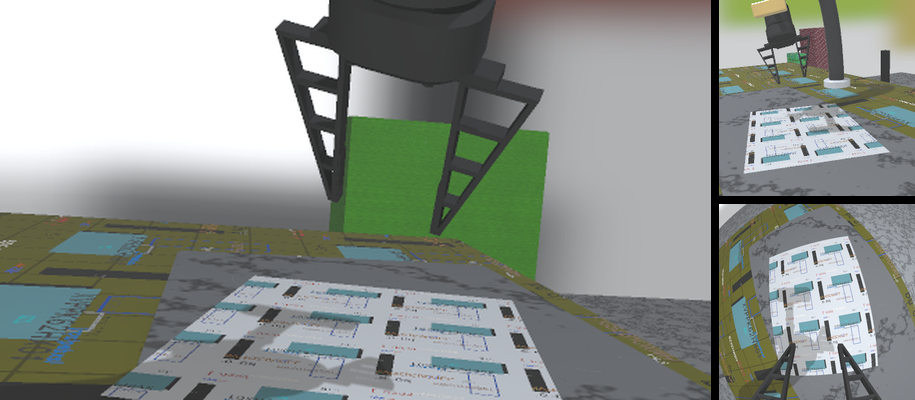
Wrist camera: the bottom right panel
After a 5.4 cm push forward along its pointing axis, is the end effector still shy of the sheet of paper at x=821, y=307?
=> Yes
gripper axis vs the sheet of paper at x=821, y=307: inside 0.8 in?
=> Yes
